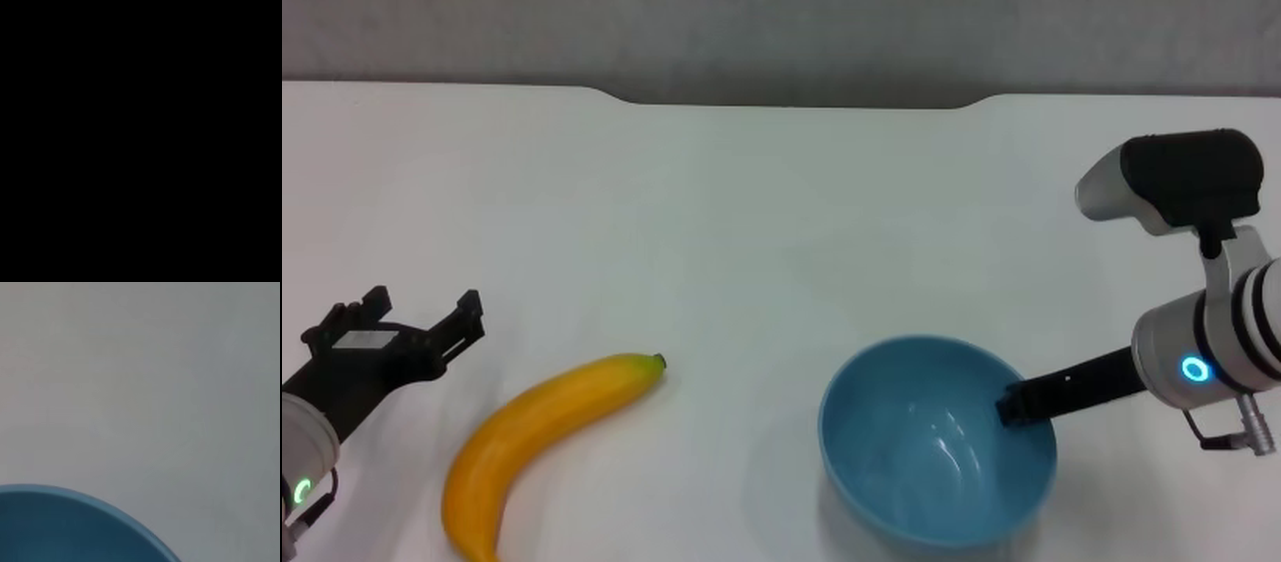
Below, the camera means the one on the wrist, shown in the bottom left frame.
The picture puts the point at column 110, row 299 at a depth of 313 mm.
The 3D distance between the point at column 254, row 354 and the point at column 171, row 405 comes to 53 mm.
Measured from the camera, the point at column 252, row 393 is 277 mm away.
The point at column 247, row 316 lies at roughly 298 mm from the camera.
